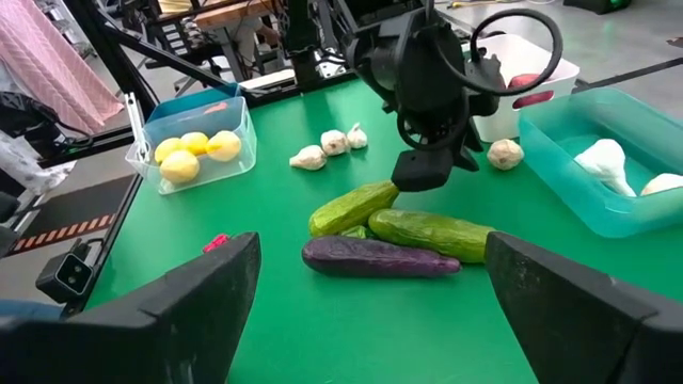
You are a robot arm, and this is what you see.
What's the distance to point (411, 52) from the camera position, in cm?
27.8 cm.
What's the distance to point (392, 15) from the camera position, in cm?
32.7 cm.
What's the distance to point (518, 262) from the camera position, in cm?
9.1 cm.
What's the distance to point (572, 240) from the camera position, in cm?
36.9 cm.
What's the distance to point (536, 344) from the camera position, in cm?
8.4 cm.
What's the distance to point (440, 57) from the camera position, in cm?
28.1 cm.
